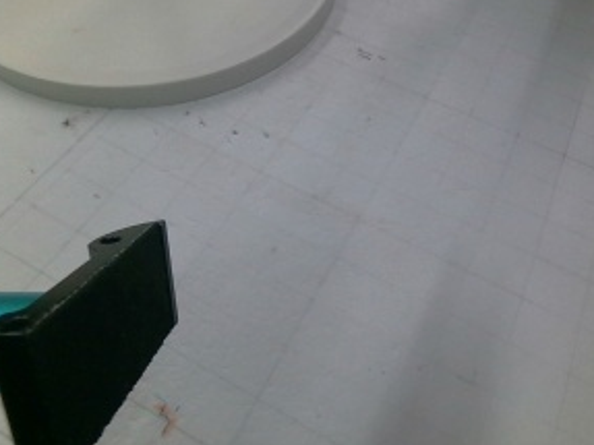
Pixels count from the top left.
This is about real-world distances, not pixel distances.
distance between the point at (156, 274) and the point at (162, 259) = 0.4 cm
closer one (the point at (162, 259), the point at (338, 224)) = the point at (162, 259)
measured depth of the point at (156, 274) = 9.5 cm
Euclidean the point at (239, 13)–the point at (414, 340) = 18.2 cm
est. distance the point at (135, 114) to the point at (338, 224) = 10.8 cm
closer one (the point at (135, 114), the point at (414, 340)) = the point at (414, 340)
